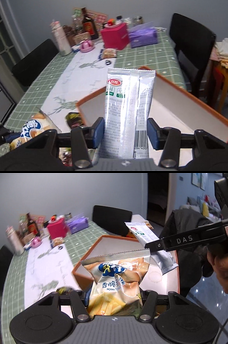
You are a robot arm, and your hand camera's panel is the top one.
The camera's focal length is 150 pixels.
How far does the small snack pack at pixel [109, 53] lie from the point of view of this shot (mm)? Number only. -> 728
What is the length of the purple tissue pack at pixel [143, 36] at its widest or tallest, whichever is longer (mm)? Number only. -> 146
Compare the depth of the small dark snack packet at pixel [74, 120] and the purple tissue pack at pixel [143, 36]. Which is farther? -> purple tissue pack
